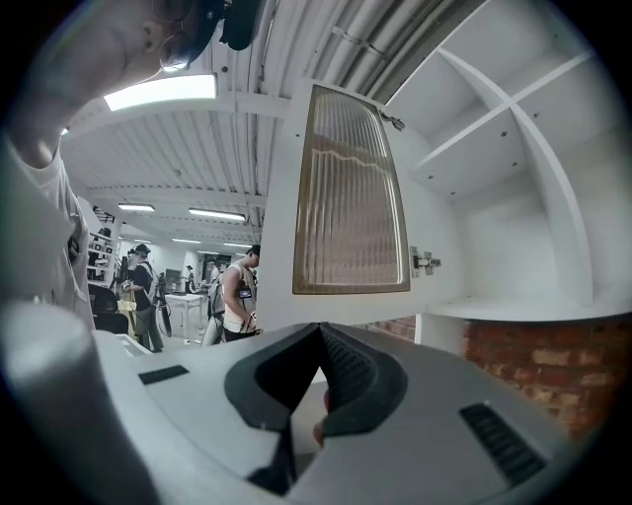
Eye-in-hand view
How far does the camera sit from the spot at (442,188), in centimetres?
33.7 cm.
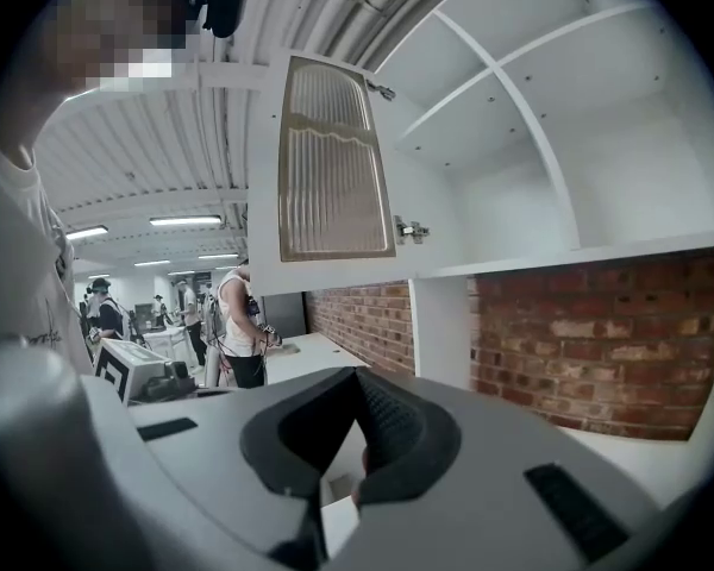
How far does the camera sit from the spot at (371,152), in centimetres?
33.3 cm.
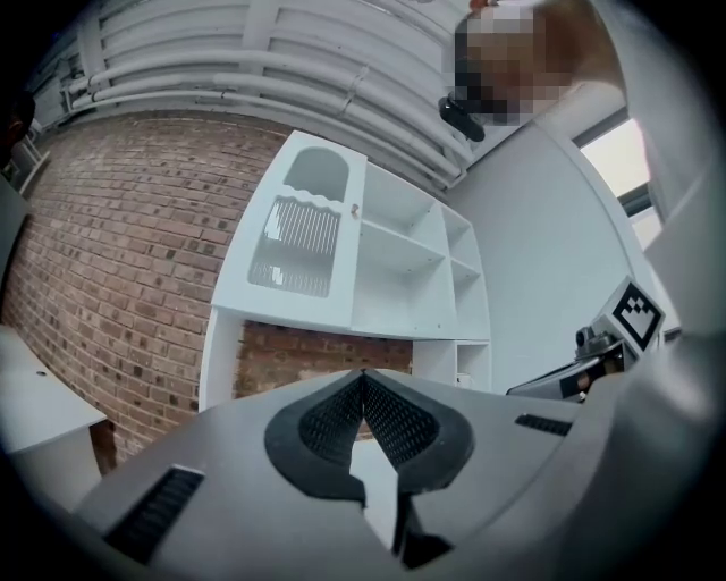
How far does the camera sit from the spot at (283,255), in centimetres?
36.8 cm.
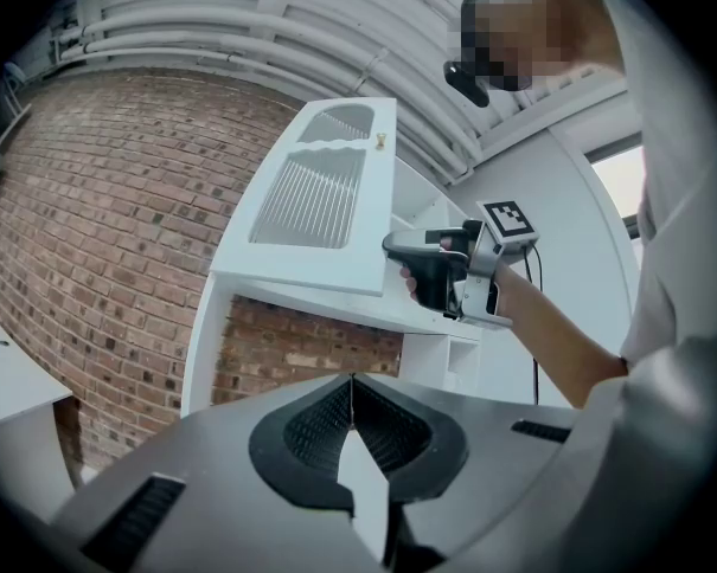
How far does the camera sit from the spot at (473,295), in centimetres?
18.0 cm.
